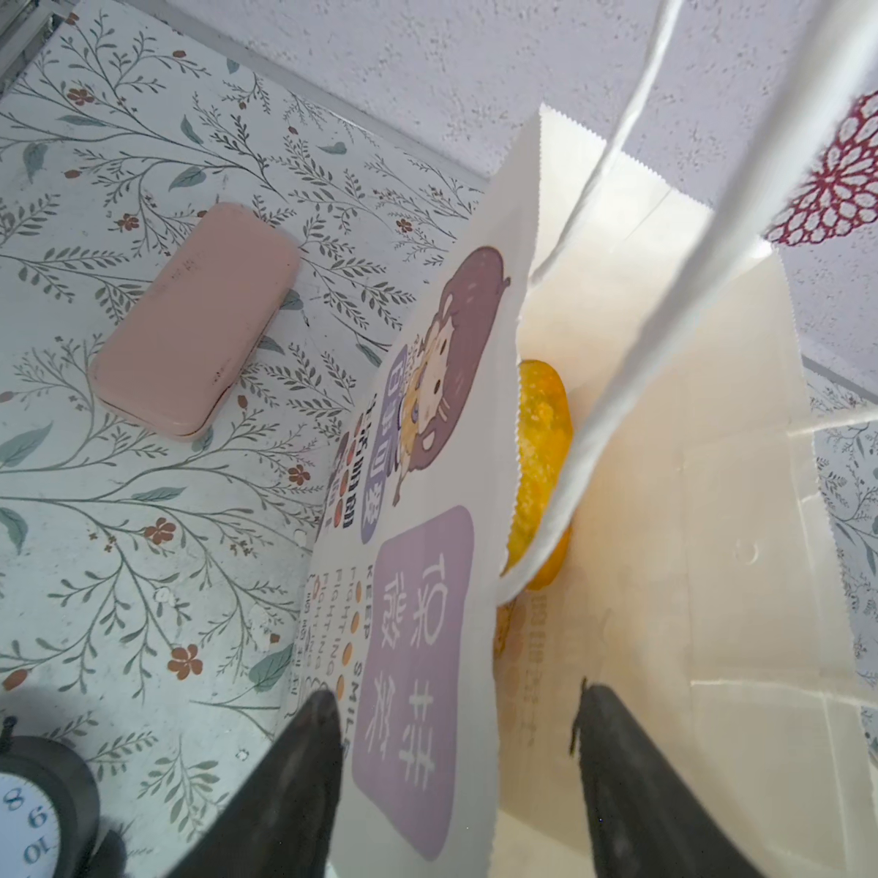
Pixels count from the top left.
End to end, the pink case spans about 163 mm.
